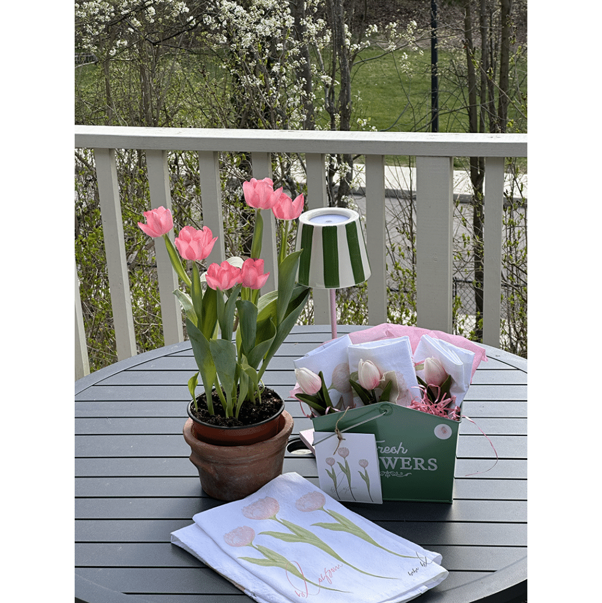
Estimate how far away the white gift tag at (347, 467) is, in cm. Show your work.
Edges: (347, 432), (347, 501)
Actual size ≈ 9.9 cm
Apparent size = 501 - 432 = 69 px
Focal length ≈ 710 px
Depth = focal length * actual size / apparent size = 710 * 9.9 / 69 = 101.9 cm
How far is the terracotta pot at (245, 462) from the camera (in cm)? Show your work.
Edges: (183, 431), (292, 431)
Actual size ≈ 16.1 cm
Apparent size = 292 - 183 = 109 px
Depth = focal length * actual size / apparent size = 710 * 16.1 / 109 = 104.9 cm
